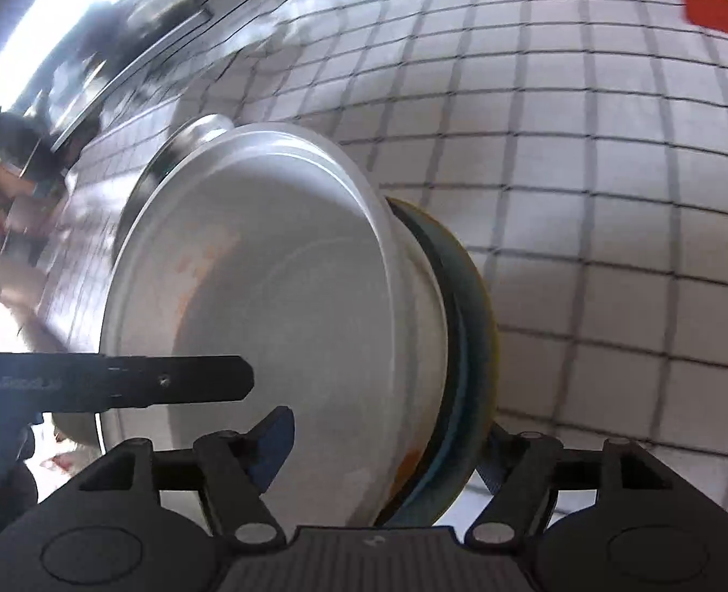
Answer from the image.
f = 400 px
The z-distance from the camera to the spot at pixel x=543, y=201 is 19.7 centimetres.
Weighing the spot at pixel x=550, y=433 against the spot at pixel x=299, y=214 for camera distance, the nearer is the spot at pixel x=299, y=214.
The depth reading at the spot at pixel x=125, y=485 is 6.8 centimetres.
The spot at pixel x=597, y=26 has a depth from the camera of 20.8 centimetres.
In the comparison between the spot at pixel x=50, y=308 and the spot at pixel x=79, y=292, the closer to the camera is the spot at pixel x=79, y=292.
